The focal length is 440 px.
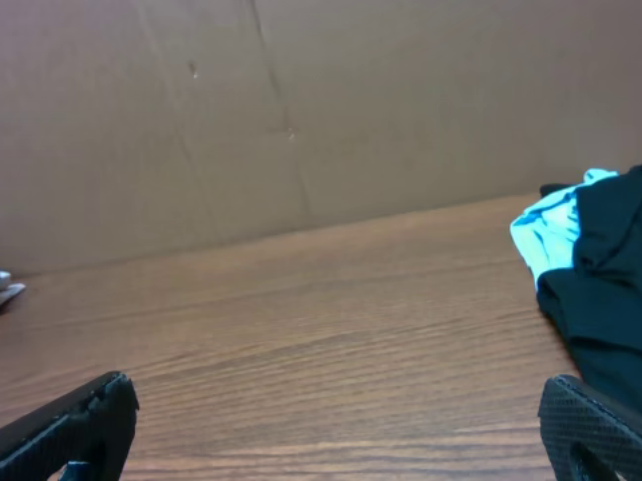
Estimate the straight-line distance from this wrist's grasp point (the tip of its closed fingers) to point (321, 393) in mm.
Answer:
271

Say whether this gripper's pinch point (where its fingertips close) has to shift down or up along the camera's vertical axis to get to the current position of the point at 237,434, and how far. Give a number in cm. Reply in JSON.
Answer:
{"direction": "down", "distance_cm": 11.4}

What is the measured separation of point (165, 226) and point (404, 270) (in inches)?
15.41

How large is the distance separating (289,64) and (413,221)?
26.6 centimetres

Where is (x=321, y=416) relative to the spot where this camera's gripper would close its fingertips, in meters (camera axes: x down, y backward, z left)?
(0.100, -0.236, 0.003)

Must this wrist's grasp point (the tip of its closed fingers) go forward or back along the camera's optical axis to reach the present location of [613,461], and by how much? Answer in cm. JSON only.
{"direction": "back", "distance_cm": 2.5}

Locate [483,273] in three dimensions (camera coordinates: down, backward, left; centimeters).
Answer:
(3.4, -44.8, -17.0)

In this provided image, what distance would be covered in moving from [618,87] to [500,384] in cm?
45.4

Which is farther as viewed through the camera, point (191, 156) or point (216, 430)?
point (191, 156)

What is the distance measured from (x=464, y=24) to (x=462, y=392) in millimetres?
437

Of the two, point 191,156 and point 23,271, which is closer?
point 191,156

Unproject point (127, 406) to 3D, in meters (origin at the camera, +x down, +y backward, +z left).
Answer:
(0.036, -0.095, 0.042)

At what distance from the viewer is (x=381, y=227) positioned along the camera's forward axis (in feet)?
1.976

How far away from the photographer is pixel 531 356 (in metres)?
0.332

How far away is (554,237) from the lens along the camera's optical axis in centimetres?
45.5

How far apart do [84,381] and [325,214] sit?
1.214ft

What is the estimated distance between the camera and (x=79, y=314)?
0.579 m

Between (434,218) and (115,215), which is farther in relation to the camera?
(115,215)

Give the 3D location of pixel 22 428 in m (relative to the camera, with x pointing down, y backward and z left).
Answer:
(0.029, -0.068, 0.046)

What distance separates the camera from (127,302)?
578mm

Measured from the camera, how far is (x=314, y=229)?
65.8 cm

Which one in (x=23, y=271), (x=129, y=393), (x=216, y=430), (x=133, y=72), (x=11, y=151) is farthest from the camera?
(x=23, y=271)

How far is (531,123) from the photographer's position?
0.570 m

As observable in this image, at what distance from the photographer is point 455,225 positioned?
0.558 m

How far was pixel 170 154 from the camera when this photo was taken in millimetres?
628

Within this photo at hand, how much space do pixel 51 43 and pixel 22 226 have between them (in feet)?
0.974

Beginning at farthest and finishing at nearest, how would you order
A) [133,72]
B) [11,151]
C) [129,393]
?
[11,151] > [133,72] > [129,393]
